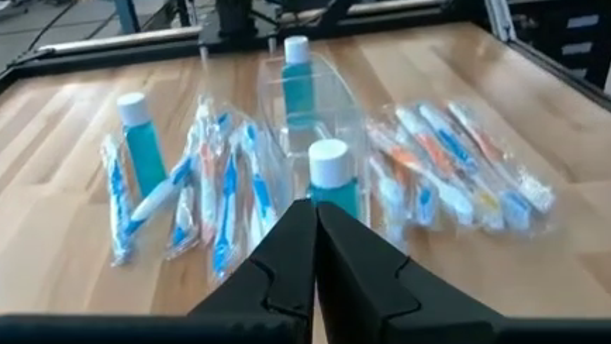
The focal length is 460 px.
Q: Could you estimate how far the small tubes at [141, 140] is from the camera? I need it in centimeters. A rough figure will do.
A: approx. 36 cm
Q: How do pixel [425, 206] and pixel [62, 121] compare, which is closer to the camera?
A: pixel [425, 206]
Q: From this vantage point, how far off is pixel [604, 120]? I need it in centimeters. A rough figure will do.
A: approx. 44 cm
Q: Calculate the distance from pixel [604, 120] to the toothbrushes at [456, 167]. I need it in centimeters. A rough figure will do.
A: approx. 17 cm
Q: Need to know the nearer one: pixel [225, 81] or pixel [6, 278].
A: pixel [6, 278]
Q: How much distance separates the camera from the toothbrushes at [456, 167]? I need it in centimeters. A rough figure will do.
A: approx. 38 cm
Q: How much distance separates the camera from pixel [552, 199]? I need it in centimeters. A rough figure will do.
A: approx. 37 cm
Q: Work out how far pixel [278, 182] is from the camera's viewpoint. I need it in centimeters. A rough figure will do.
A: approx. 36 cm
